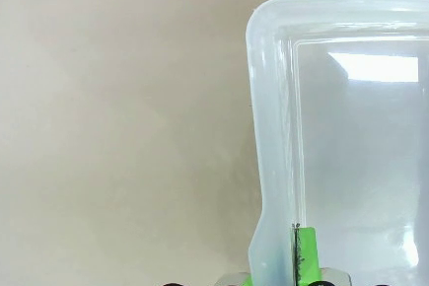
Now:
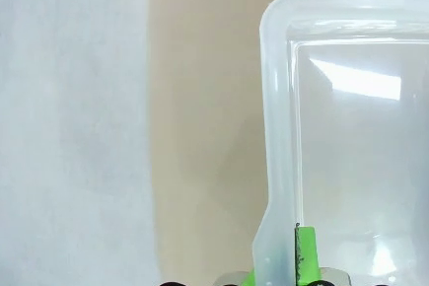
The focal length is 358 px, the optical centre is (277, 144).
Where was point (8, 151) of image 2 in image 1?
out of view
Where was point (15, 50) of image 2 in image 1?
out of view
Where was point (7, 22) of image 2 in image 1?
out of view
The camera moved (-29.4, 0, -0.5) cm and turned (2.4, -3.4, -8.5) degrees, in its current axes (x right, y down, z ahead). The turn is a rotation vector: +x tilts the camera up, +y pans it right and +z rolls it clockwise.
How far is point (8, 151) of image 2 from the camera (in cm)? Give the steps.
Match in image 1: out of view, so can't triangulate
Depth by eye ~ 127.9 cm
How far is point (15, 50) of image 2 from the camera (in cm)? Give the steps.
Match in image 1: out of view, so can't triangulate
Depth by eye ~ 112.8 cm
